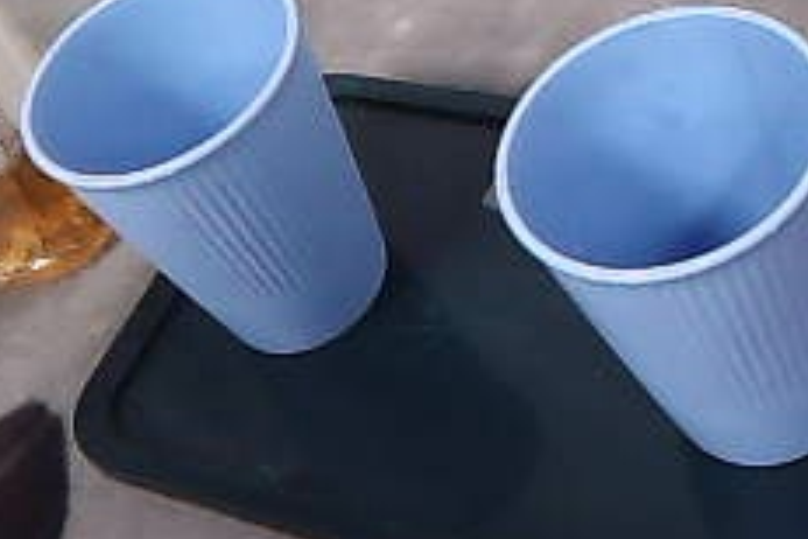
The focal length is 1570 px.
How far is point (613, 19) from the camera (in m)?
0.555
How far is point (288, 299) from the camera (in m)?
0.470
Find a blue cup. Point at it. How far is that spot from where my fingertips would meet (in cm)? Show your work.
Where the fingertips would meet: at (575, 447), depth ≈ 12.3 cm
Blue cup: at (180, 110), depth ≈ 48.1 cm
Ahead = object depth − fingertip depth = 48.1 − 12.3 = 35.8 cm
Right of the fingertips ≈ -11.8 cm
Down from the fingertips ≈ -1.7 cm
Straight-line distance = √(ahead² + right² + down²) = √(35.8² + (-11.8)² + (-1.7)²) = 37.7 cm
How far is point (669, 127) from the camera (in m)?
0.415
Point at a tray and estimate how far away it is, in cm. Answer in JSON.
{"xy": [470, 442], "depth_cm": 45.3}
